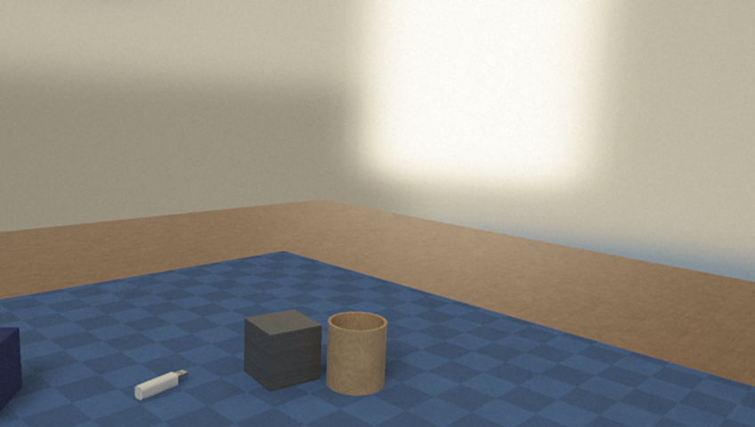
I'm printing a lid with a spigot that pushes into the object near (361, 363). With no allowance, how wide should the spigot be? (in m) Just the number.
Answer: 0.050
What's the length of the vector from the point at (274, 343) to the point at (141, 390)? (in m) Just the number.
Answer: 0.120
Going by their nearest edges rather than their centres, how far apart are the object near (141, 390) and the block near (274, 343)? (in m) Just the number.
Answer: 0.055
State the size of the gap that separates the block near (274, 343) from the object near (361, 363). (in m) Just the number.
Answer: 0.006
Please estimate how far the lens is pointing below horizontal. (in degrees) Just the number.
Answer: 10
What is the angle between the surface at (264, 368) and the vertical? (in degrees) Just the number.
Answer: 0
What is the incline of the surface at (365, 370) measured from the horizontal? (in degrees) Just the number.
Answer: 90
